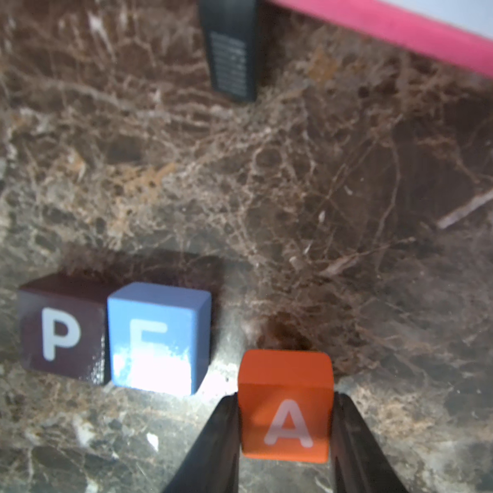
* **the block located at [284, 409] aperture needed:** 2.8 cm
